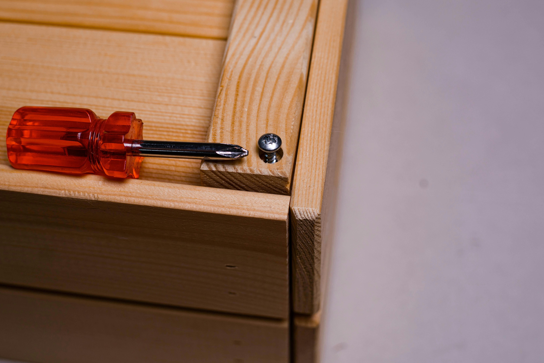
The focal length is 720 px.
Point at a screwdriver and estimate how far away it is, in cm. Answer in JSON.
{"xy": [94, 142], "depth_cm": 27.4}
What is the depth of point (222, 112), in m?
0.292
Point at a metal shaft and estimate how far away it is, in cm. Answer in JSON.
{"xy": [187, 150], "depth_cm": 26.9}
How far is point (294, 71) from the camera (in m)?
0.300
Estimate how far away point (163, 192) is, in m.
0.274
